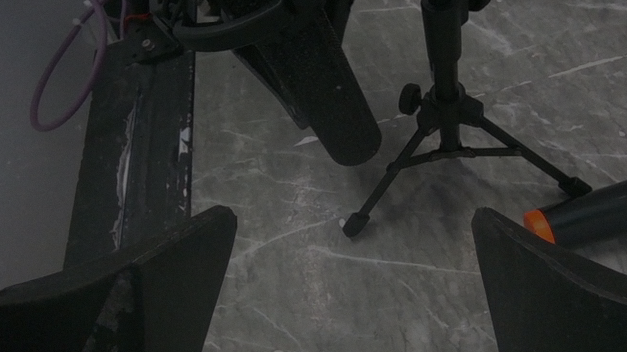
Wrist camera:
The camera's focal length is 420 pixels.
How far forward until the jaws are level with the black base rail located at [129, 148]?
Approx. 19.6 centimetres

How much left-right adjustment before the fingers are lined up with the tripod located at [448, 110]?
5.6 centimetres right

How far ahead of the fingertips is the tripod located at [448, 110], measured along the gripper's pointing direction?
Approx. 11.3 centimetres

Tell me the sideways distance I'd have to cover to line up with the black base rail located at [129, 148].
23.0 centimetres left

